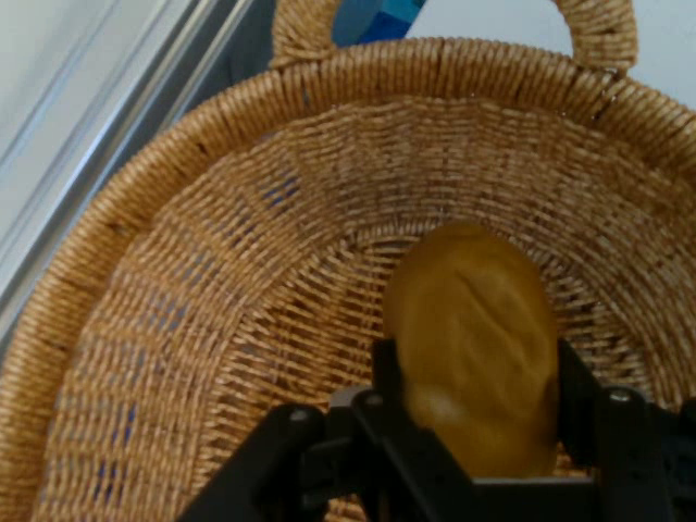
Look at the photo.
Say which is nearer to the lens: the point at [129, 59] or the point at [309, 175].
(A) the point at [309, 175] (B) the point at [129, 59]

(A) the point at [309, 175]

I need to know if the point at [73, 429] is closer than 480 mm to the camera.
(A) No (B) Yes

(B) Yes

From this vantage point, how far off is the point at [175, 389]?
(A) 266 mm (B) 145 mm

(A) 266 mm

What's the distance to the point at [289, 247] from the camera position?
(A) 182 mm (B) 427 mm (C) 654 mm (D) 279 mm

(D) 279 mm

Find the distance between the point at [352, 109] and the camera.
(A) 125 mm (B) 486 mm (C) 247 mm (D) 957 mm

(C) 247 mm

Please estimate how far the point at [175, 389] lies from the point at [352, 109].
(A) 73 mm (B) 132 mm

(B) 132 mm

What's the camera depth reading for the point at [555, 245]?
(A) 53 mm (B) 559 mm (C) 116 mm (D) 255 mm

(D) 255 mm

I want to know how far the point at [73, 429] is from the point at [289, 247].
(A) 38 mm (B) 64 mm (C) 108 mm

(C) 108 mm

